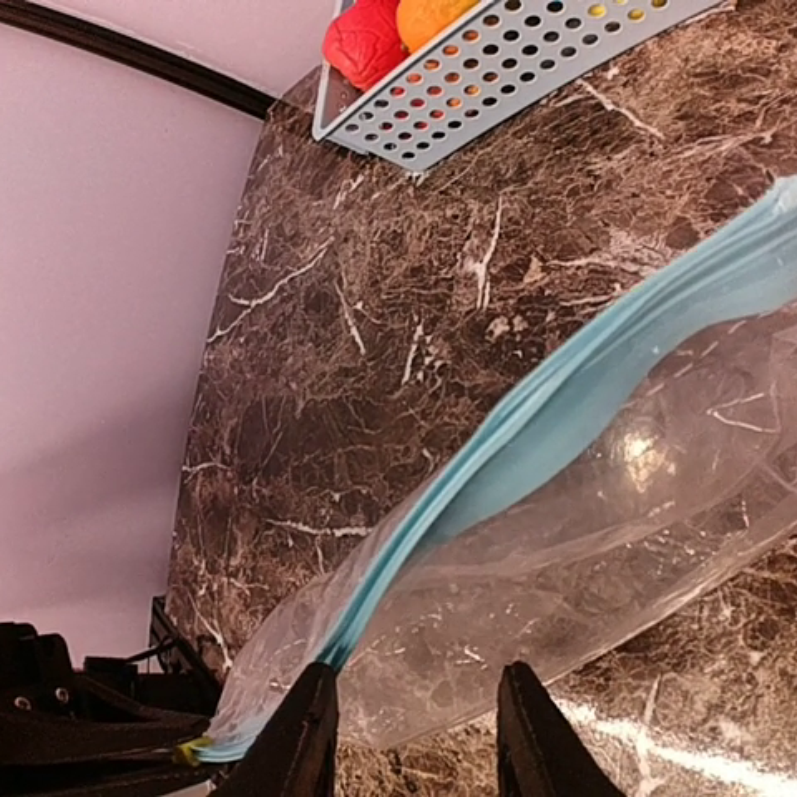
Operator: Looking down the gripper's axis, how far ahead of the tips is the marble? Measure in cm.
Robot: 31.7 centimetres
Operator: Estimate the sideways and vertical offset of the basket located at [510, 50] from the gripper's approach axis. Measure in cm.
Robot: right 5.0 centimetres and up 14.3 centimetres
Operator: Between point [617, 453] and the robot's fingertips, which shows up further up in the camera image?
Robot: point [617, 453]
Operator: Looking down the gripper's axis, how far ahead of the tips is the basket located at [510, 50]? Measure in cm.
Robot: 25.8 centimetres
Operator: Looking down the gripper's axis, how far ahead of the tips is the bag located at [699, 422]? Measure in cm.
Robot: 11.7 centimetres
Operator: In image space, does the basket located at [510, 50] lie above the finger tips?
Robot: yes
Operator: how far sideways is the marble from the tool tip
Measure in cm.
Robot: left 2.0 centimetres
